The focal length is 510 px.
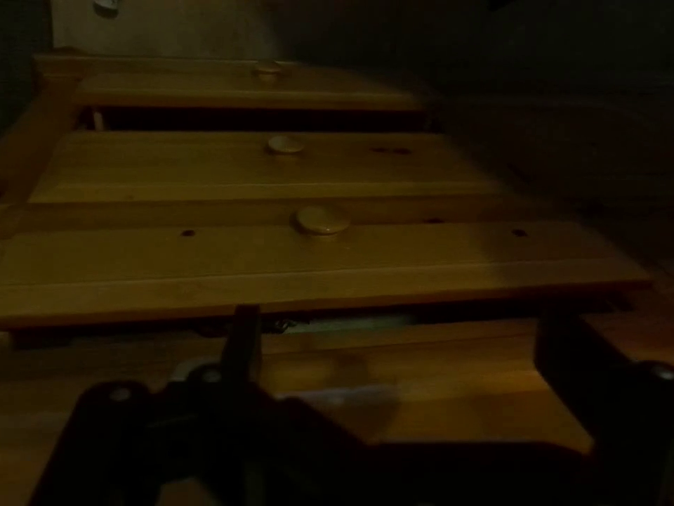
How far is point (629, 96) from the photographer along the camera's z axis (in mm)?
1016

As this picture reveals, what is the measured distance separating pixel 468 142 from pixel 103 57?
620 mm

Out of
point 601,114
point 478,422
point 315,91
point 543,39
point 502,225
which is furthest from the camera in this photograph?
point 543,39

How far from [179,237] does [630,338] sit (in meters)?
0.33

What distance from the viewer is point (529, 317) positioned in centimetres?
41.1

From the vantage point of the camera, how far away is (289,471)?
9.0 centimetres

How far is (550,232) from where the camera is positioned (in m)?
0.47

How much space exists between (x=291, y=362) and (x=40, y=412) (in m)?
0.13

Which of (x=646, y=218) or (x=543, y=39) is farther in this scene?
(x=543, y=39)

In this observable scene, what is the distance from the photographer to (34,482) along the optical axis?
0.793ft

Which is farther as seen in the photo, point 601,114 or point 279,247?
point 601,114

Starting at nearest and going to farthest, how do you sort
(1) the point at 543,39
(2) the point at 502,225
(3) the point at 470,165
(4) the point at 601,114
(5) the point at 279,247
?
(5) the point at 279,247 < (2) the point at 502,225 < (3) the point at 470,165 < (4) the point at 601,114 < (1) the point at 543,39

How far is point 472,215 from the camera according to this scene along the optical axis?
512mm

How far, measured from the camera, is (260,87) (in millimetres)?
736

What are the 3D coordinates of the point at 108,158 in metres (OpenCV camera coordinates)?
(-0.255, -0.105, 0.560)

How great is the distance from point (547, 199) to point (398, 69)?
1.437 feet

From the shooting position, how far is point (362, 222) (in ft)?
1.54

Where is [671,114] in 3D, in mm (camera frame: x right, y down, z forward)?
(572, -237, 926)

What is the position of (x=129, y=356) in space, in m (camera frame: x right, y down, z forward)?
(-0.130, 0.065, 0.315)

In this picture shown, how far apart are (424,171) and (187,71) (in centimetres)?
42.0

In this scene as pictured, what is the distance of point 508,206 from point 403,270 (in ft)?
0.68

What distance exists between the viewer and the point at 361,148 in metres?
0.65

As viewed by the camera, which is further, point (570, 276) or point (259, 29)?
point (259, 29)
